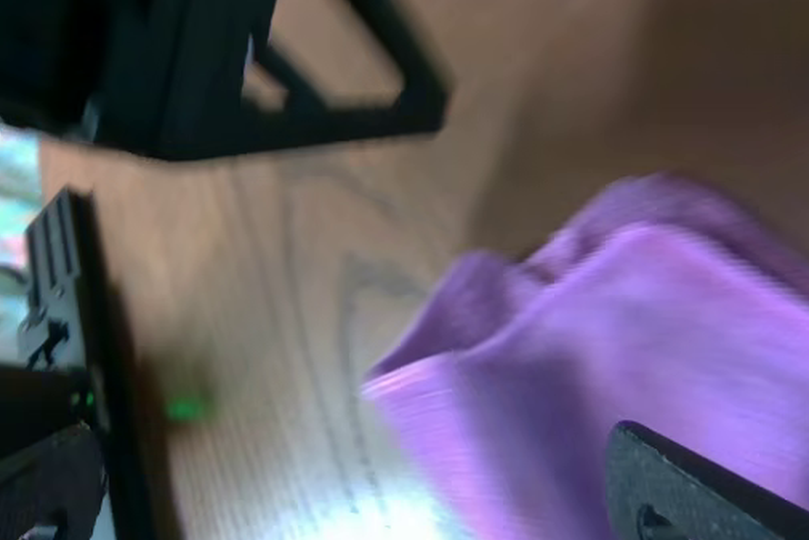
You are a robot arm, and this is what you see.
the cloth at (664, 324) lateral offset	right: 3.8in
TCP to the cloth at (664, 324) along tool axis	2.6in
